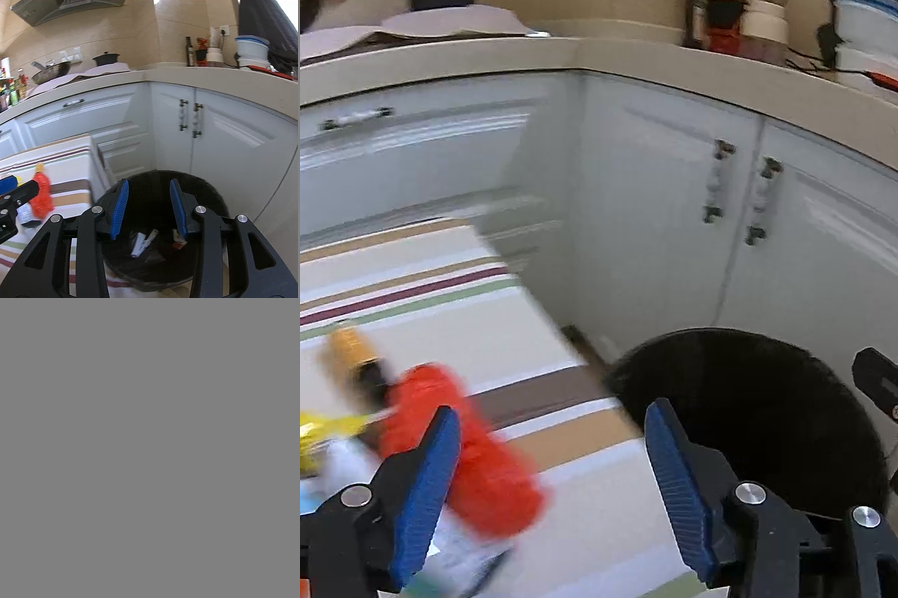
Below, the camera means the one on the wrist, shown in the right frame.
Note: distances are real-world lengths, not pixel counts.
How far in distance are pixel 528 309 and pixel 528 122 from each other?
21.21 inches

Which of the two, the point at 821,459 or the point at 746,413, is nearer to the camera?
the point at 821,459

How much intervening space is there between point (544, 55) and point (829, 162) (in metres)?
0.50

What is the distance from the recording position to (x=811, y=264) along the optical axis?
0.47 meters

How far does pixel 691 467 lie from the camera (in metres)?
0.09

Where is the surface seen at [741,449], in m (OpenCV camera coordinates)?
(0.167, 0.169, 0.435)

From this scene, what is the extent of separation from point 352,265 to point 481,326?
15.7 centimetres

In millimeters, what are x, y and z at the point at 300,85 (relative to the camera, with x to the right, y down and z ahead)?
(-426, -323, 434)

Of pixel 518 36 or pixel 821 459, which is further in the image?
pixel 518 36

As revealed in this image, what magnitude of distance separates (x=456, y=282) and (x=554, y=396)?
0.454 feet

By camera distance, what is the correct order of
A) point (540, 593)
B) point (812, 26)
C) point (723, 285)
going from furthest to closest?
point (812, 26) > point (723, 285) > point (540, 593)

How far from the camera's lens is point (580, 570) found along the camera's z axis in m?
0.15

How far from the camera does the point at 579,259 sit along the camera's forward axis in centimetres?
94.2

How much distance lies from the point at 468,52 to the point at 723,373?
598mm

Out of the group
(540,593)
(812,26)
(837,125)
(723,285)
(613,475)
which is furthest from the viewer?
(812,26)

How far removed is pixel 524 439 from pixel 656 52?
0.55 meters

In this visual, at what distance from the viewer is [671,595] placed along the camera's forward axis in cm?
14.2

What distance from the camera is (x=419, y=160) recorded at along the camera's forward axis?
2.078 feet

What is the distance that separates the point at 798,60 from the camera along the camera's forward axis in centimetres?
77.8

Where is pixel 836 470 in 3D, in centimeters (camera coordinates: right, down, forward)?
(23.8, 16.3, 33.5)

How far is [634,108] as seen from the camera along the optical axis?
2.106 ft

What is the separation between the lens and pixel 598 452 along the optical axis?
201mm
